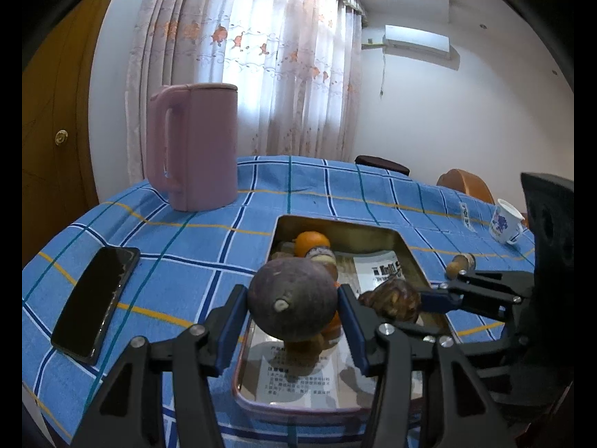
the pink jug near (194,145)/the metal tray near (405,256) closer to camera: the metal tray
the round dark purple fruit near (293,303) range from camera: 94 mm
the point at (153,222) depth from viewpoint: 280 mm
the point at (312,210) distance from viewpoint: 361 mm
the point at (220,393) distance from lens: 108 mm
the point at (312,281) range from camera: 101 mm
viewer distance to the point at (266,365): 131 mm
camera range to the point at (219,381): 116 mm
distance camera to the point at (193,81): 669 mm
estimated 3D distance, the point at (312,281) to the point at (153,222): 292 mm
